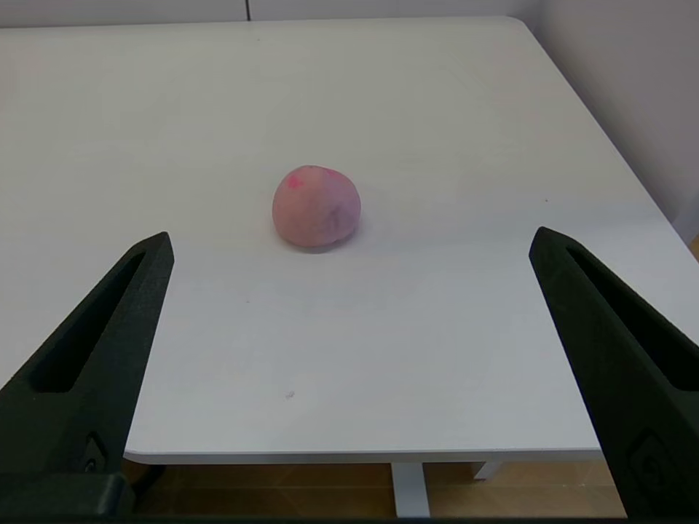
Of the point at column 159, row 367 and the point at column 153, row 128, the one with the larger depth is the point at column 153, row 128.
The distance between the lens and the point at column 443, row 227 is 35.5 cm.
The Euclidean distance from the point at column 382, row 162 to the point at column 478, row 318 measures 17.0 cm.
